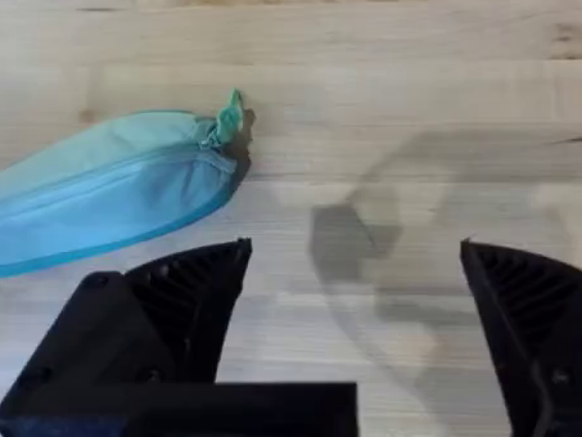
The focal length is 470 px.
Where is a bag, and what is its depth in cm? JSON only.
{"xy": [127, 181], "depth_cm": 30.6}
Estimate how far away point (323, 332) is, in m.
0.378
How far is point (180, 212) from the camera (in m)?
0.345
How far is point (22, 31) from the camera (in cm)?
38.4
